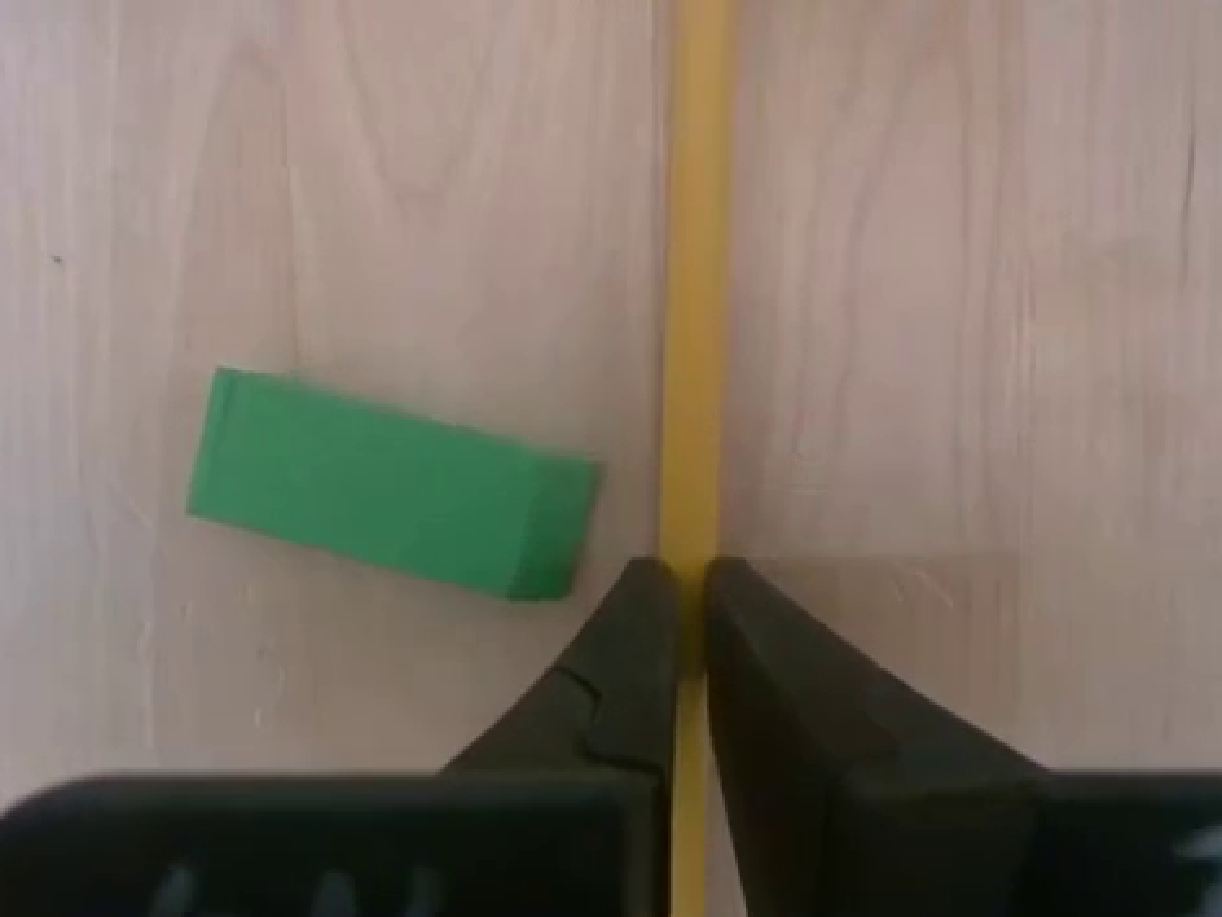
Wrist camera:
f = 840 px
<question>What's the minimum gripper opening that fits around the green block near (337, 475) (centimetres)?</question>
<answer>1.8 cm.</answer>
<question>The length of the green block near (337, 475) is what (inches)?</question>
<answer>1.9 in.</answer>
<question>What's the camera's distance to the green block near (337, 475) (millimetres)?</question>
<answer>101 mm.</answer>
